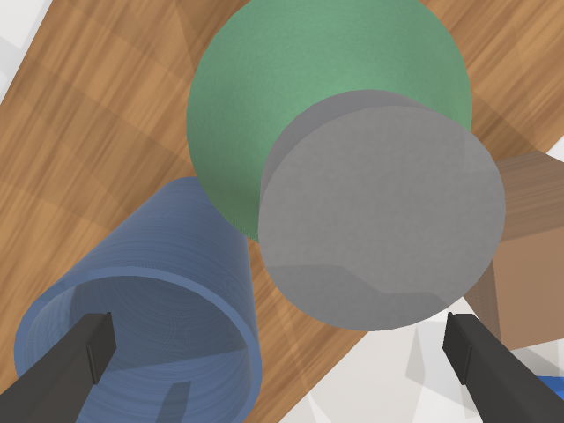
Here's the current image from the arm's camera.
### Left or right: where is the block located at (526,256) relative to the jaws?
right

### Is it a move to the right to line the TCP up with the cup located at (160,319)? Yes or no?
no

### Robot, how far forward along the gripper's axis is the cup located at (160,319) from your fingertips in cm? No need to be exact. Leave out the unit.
7

